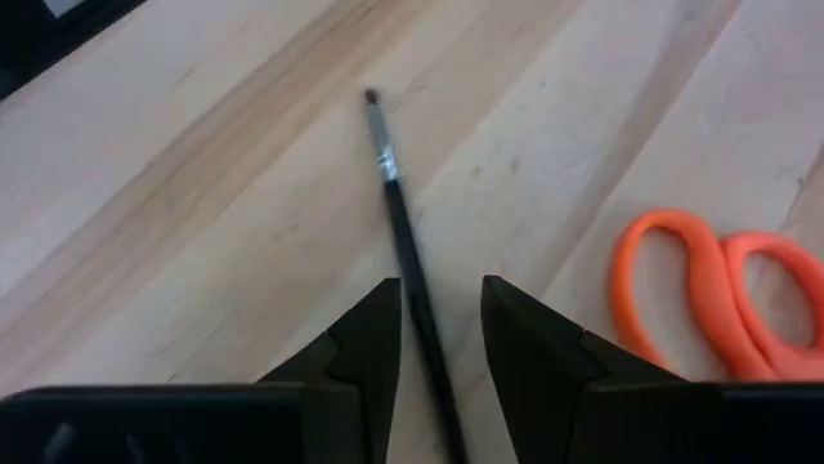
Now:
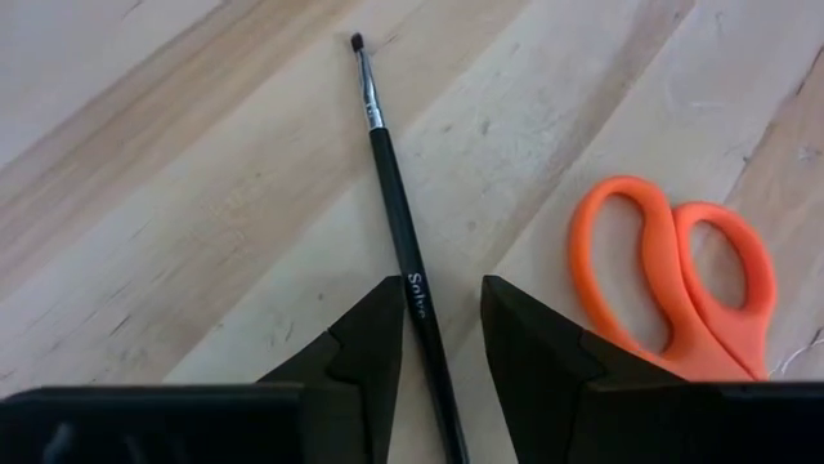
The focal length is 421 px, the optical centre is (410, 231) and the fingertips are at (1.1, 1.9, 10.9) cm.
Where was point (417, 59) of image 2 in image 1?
[441, 106]
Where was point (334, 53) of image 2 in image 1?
[359, 106]
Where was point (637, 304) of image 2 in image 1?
[688, 341]
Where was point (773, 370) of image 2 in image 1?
out of view
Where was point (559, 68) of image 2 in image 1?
[586, 103]
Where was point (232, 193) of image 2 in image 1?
[273, 250]
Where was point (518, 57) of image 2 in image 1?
[544, 93]
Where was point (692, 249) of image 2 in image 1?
[745, 281]
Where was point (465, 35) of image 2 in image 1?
[488, 78]
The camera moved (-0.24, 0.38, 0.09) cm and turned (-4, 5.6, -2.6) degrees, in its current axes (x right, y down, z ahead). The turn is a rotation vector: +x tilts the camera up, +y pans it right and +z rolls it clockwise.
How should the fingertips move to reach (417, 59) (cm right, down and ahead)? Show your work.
Match in image 1: (441, 106)
Lens distortion: small
With the camera's turn undone = (441, 106) rotated by (4, -5.6, 2.6) degrees = (406, 74)
Parallax in y = 74 − 59 = 15 px
Pixels from centre = 74 − 231 = -157 px
Depth = (focal length × move down − pixels from centre × move ahead) ÷ parallax = (421 × 0.38 − (-157) × 0.09) ÷ 15 = (159.98 − (-14.13)) ÷ 15 = 174.11 ÷ 15 = 11.6 cm
Right of the camera = (x − centre x) × depth ÷ focal length = (417 − 410) × 11.6 ÷ 421 = 0.2 cm
Down from the camera = (y − centre y) × depth ÷ focal length = (59 − 231) × 11.6 ÷ 421 = -4.7 cm
From the fingertips = (right, down, depth) − fingertips = (0.2, -4.7, 11.6) − (1.1, 1.9, 10.9) = (-0.9, -6.6, 0.7) cm
If I closed now, would that point be between the fingertips? no
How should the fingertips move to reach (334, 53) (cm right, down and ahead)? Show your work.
Match in image 1: (359, 106)
Lens distortion: small, but the parallax is too slight for a reliable depth
Estimated depth ≈ 12.4 cm
Right of the camera = (x − centre x) × depth ÷ focal length = (334 − 410) × 12.4 ÷ 421 = -2.2 cm
Down from the camera = (y − centre y) × depth ÷ focal length = (53 − 231) × 12.4 ÷ 421 = -5.2 cm
From the fingertips = (right, down, depth) − fingertips = (-2.2, -5.2, 12.4) − (1.1, 1.9, 10.9) = (-3.3, -7.1, 1.5) cm
If I closed now, would that point be between the fingertips? no
